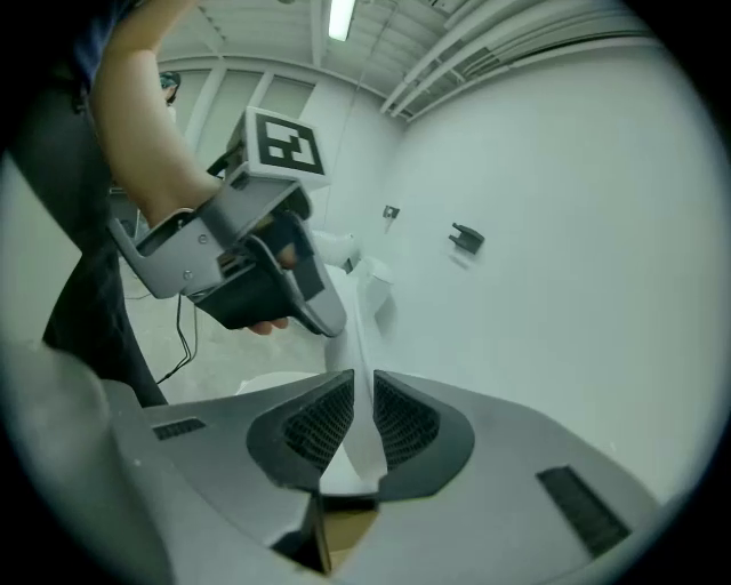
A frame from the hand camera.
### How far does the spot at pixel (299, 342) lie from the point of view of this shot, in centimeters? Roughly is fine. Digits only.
117

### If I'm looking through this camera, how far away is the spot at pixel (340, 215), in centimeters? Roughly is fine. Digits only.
272

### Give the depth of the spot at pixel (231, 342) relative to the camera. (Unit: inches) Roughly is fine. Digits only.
36

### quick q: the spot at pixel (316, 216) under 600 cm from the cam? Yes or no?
Yes

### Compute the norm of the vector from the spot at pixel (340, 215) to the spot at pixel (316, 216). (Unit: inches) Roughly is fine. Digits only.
16

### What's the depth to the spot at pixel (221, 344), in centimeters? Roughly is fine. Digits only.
85

